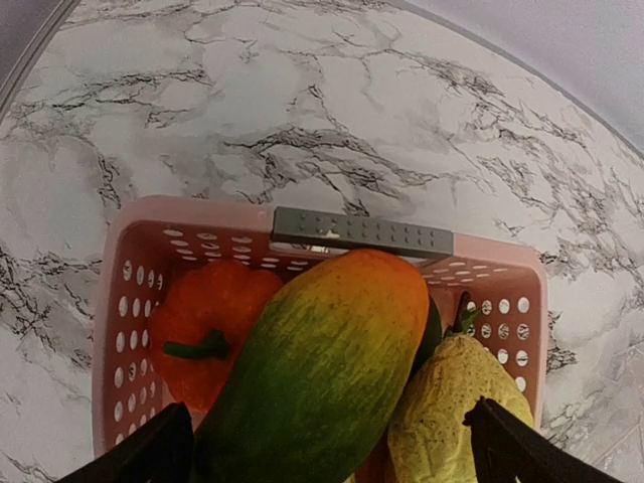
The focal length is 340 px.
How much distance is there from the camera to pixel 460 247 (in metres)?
0.147

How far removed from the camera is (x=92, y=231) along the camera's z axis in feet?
0.603

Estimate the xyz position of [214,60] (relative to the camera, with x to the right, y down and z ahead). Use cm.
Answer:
(-8.7, -14.5, 22.6)

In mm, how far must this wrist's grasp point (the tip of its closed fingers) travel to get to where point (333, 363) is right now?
19

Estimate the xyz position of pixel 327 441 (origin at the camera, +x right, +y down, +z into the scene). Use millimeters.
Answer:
(0, 59, 93)

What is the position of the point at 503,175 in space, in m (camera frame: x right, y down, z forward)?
(0.157, -0.065, 0.272)

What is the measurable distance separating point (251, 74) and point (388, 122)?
11.3 cm

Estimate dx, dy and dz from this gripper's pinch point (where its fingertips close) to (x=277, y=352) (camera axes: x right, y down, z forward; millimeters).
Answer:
(-17, -20, 11)

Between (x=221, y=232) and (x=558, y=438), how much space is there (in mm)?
343

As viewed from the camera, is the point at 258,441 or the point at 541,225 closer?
the point at 258,441

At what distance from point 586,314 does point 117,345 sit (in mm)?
382

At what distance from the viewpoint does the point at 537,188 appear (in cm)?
28.2

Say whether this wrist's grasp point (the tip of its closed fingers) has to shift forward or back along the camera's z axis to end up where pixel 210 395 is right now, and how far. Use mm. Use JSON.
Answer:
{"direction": "forward", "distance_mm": 45}

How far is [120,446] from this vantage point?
64mm

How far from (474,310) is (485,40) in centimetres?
31.5

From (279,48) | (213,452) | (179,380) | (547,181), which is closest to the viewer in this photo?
(213,452)

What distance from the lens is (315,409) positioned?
0.095 m

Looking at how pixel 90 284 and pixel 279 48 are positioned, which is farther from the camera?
pixel 279 48

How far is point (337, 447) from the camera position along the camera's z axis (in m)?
0.093

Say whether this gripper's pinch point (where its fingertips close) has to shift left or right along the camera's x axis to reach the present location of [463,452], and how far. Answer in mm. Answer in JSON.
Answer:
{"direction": "right", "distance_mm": 49}

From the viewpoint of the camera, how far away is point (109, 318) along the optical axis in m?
0.108

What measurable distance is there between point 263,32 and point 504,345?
0.956ft

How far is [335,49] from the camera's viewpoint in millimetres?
254

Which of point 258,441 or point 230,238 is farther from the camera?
point 230,238

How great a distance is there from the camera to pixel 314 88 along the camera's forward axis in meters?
0.241

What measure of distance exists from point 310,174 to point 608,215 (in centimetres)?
35.9

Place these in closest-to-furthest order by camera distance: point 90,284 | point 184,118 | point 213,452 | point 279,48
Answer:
1. point 213,452
2. point 90,284
3. point 184,118
4. point 279,48
